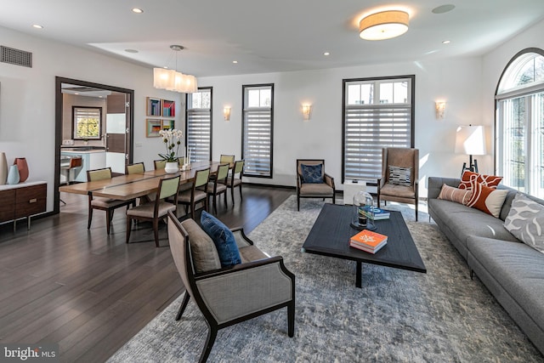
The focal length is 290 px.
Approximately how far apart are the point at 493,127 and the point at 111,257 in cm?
659

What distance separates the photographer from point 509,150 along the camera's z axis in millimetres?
5141

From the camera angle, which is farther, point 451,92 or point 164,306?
point 451,92

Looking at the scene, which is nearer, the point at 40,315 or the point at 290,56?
the point at 40,315

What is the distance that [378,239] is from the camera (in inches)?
104

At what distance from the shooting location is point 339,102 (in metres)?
6.95

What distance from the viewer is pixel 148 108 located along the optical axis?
711 cm

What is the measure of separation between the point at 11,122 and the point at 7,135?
0.21m

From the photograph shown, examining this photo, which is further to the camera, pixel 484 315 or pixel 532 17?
pixel 532 17

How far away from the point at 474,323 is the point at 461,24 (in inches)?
157

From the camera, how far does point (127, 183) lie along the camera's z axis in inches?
158

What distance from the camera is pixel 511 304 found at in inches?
78.9

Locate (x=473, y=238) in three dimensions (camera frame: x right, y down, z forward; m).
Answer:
(1.92, 0.54, 2.76)

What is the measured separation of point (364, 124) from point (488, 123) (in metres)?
2.37

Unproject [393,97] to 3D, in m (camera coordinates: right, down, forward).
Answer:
(2.78, -1.92, 6.60)

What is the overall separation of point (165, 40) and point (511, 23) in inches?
207

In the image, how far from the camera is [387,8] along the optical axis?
3.59 metres

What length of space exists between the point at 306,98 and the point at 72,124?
761 centimetres

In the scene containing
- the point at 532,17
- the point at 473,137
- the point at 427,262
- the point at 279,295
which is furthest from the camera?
the point at 473,137

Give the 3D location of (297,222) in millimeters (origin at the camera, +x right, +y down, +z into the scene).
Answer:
(405, 658, 4676)

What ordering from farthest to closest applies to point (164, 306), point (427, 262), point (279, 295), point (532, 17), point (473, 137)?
point (473, 137), point (532, 17), point (427, 262), point (164, 306), point (279, 295)

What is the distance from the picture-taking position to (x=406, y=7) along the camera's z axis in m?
3.55

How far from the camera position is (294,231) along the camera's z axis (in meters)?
4.22
